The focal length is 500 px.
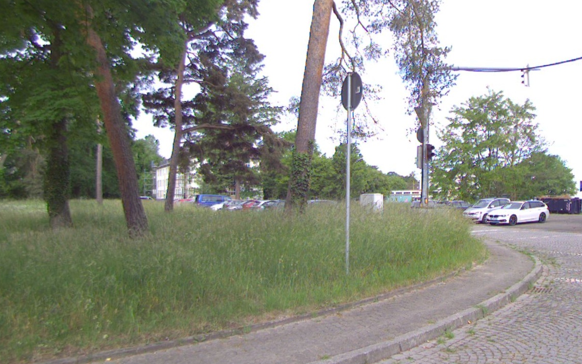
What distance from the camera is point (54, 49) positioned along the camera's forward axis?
271 inches

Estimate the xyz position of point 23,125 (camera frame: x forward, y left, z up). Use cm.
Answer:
(1483, 714, 145)

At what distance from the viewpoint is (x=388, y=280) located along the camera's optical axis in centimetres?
784

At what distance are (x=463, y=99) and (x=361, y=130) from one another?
29.2 meters

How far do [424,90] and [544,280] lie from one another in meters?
6.62

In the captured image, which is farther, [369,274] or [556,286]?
[556,286]

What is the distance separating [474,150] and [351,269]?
37.3 meters

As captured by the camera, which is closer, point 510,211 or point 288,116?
point 288,116

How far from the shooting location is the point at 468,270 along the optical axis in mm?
9667

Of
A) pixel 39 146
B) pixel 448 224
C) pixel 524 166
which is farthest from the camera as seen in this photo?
pixel 524 166

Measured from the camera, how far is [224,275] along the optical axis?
264 inches

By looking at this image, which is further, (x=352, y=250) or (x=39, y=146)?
(x=39, y=146)

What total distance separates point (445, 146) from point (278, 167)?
1617 cm

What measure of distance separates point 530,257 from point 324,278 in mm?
6724

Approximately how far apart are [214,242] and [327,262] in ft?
7.28

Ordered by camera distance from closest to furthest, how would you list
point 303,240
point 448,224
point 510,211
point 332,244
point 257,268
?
point 257,268 < point 332,244 < point 303,240 < point 448,224 < point 510,211

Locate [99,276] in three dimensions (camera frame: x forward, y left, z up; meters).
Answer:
(5.98, 2.12, -1.03)

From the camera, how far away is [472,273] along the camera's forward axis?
30.5ft

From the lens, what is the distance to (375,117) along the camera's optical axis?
1600 centimetres

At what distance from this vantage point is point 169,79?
1225 inches

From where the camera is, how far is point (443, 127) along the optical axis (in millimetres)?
42074

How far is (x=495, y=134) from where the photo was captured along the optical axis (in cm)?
3796

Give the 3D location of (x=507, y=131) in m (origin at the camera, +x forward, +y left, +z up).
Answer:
(37.64, -16.94, 3.85)
